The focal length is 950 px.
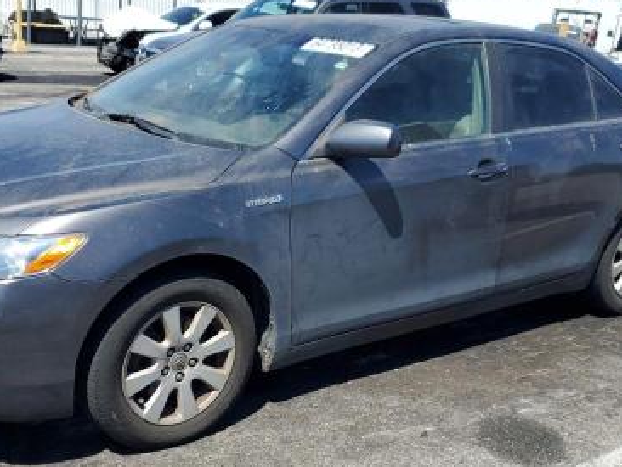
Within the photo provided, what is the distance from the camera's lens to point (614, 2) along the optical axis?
1568 inches

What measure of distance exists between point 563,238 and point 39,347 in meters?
2.83

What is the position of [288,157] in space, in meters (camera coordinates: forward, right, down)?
(3.76, -0.09, -0.30)

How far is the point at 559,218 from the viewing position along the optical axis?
4.84 m

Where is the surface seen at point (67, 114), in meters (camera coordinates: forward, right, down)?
(4.39, -1.14, -0.56)

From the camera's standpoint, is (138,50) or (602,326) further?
(138,50)

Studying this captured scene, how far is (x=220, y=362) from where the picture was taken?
3.69 m

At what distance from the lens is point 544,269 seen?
4887 mm

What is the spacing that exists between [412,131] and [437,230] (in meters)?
0.45

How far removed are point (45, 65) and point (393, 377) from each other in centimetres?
1738

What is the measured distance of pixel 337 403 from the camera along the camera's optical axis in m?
4.16

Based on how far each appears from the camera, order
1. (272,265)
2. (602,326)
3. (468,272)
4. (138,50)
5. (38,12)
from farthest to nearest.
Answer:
(38,12), (138,50), (602,326), (468,272), (272,265)

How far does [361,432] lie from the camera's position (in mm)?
3900

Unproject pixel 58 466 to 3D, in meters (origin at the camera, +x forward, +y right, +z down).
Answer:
(3.46, -0.94, 0.87)

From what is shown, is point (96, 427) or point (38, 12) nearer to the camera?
point (96, 427)

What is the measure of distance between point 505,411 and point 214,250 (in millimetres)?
1589

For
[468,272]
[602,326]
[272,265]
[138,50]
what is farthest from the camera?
[138,50]

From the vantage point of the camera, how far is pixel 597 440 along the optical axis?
13.1ft

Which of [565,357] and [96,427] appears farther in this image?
[565,357]

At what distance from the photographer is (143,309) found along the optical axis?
3370 millimetres

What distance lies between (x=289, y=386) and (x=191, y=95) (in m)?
1.41

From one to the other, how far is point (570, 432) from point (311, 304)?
1245 millimetres

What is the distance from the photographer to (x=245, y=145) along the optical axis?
3839 mm
